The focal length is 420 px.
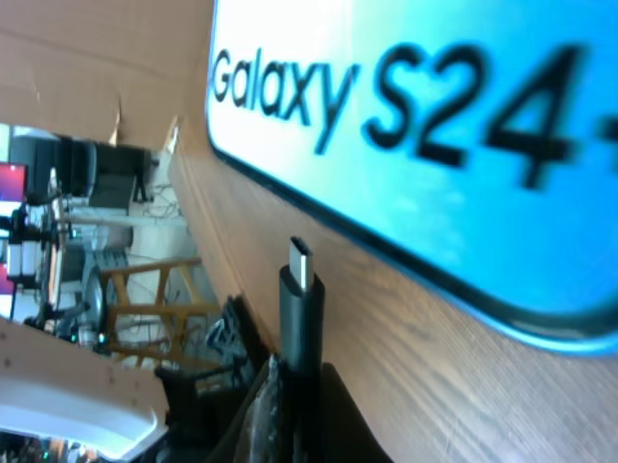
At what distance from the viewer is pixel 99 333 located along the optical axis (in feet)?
5.977

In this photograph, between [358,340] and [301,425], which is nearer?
[301,425]

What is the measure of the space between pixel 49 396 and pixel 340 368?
241mm

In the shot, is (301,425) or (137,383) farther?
(137,383)

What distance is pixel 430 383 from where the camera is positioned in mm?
322

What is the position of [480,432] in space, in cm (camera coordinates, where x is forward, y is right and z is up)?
(28.6, 11.9, -13.9)

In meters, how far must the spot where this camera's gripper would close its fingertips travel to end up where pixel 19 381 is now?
0.266

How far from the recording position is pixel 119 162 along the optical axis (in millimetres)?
3452

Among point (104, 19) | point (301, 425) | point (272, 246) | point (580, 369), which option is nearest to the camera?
point (301, 425)

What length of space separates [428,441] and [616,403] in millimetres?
140

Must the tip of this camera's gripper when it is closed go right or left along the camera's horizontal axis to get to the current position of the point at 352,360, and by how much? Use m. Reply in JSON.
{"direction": "right", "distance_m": 0.040}

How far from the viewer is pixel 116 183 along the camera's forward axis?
3.492 metres

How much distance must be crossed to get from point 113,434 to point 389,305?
252 mm

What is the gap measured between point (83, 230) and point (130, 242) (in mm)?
384

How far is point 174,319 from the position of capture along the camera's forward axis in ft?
7.170

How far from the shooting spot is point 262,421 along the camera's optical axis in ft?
0.216

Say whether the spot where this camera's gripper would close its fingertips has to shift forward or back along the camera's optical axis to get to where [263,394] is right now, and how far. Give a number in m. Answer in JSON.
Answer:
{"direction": "back", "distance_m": 0.019}

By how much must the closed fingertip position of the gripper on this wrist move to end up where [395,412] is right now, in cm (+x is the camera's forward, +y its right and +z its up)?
(25.3, 7.2, -11.7)

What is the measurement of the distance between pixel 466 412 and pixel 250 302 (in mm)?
322

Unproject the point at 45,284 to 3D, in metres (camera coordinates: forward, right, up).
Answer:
(2.334, -1.473, -0.299)

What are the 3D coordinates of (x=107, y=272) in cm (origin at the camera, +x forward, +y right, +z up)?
(216.7, -104.4, -21.0)

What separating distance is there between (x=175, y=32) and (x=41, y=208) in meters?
2.052

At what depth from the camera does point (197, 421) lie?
397mm

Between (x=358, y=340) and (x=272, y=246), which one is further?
(x=272, y=246)

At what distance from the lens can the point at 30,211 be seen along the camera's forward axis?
2294 millimetres

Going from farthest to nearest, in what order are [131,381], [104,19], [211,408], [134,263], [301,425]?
1. [134,263]
2. [104,19]
3. [211,408]
4. [131,381]
5. [301,425]

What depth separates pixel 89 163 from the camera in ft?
11.101
